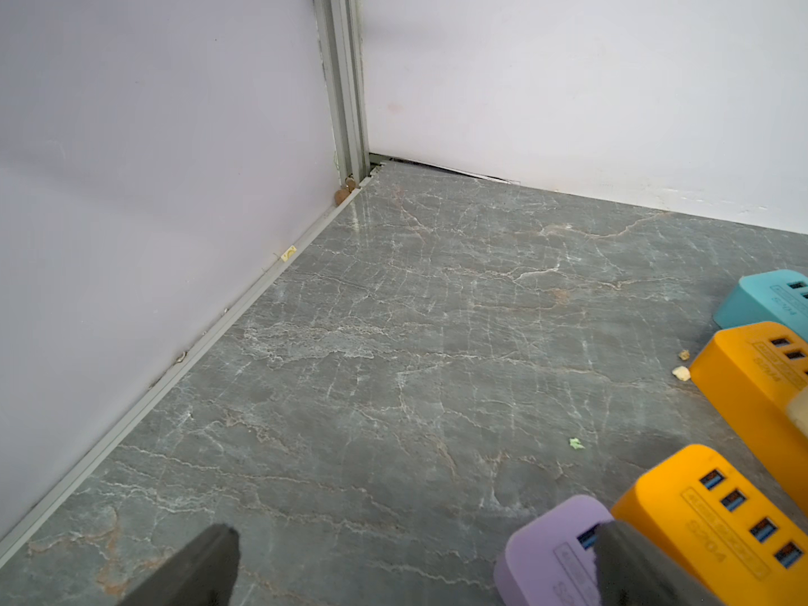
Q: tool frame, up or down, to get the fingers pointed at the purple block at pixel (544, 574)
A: Down
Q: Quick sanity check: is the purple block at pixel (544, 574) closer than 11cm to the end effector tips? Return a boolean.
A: True
